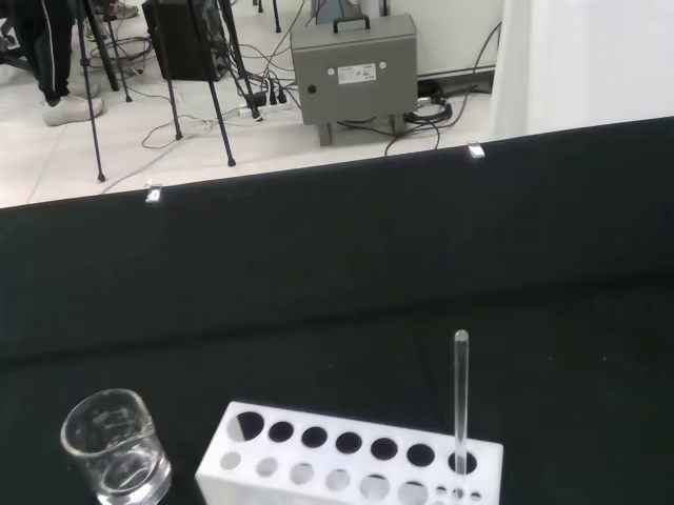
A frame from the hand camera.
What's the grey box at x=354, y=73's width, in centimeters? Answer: 43.3
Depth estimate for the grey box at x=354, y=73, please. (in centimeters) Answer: 232.1
